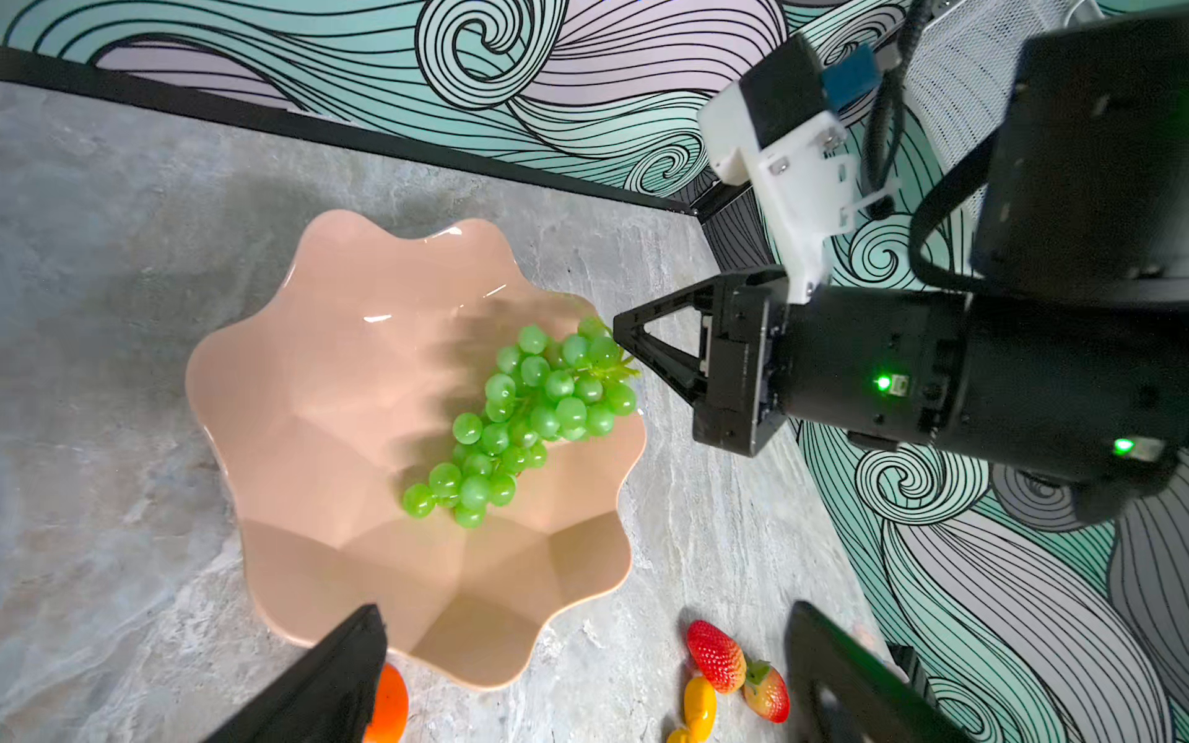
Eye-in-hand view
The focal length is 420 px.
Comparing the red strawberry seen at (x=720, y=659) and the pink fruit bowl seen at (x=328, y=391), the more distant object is the red strawberry.
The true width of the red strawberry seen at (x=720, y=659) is 3.7 cm.
